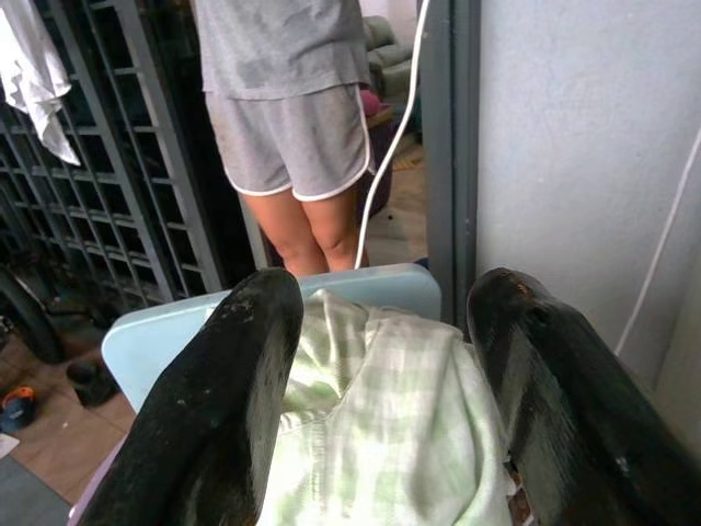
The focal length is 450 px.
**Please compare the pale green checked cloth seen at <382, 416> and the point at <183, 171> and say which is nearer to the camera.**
the pale green checked cloth seen at <382, 416>

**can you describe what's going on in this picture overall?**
two black gripper fingers are on either side of a pale green and white checked cloth, with a light blue chair back or similar panel just behind it. a person in a grey top and grey shorts stands by a doorway, with a dark metal grille on the left and a plain pale wall on the right. a white cable hangs down in front of the doorway, and there's a bit of a bike wheel and some footwear on the tiled floor.

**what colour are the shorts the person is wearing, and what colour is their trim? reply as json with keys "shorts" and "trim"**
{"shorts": "grey", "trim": "white"}

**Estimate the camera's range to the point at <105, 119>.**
1.130 metres

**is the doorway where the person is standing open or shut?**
the doorway is open.

